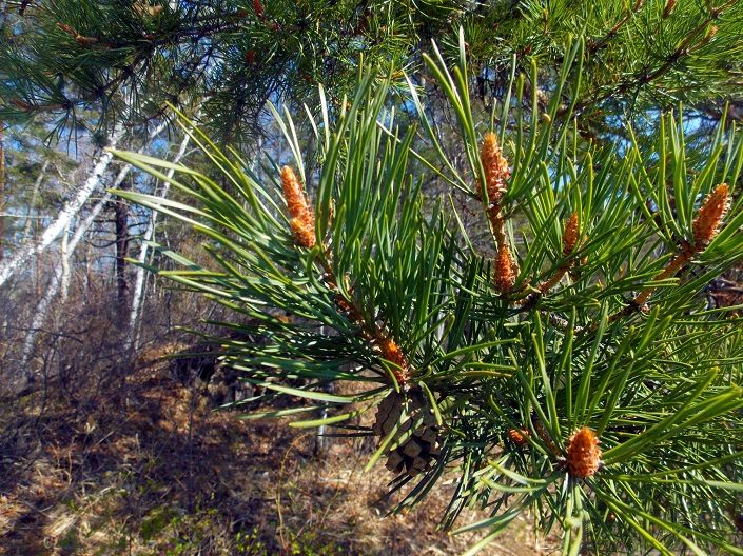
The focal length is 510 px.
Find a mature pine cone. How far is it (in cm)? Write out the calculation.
Pixel: (409, 432)
Endpoints: (399, 393), (416, 474)
Apparent span = sqrt((416 - 399)**2 + (474 - 393)**2) = 83 px
Actual span ~ 4.2 cm
Depth = focal length * actual span / apparent span = 510 * 4.2 / 83 = 25.8 cm
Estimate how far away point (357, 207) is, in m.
0.24
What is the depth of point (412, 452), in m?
0.26
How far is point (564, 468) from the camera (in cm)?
24.3
